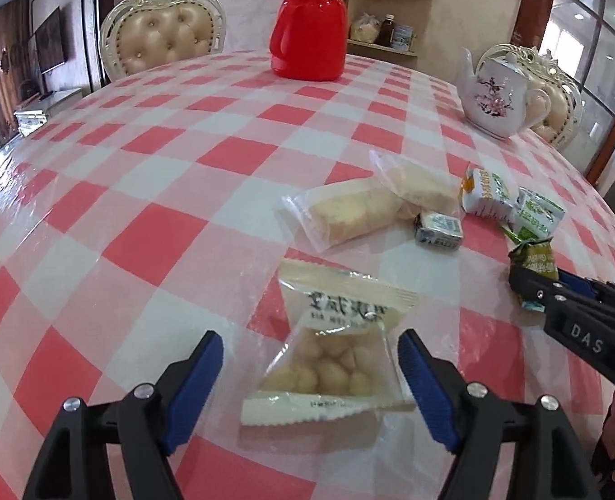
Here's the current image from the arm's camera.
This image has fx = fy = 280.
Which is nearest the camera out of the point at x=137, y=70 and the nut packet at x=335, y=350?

the nut packet at x=335, y=350

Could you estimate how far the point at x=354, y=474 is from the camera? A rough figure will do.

9 cm

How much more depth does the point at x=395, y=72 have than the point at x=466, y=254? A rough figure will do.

43 cm

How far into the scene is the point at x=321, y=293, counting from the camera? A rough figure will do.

11 cm

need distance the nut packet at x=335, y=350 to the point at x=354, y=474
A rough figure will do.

6 cm

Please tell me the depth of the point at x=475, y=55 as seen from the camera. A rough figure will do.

88 cm

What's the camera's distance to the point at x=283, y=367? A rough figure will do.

11 cm

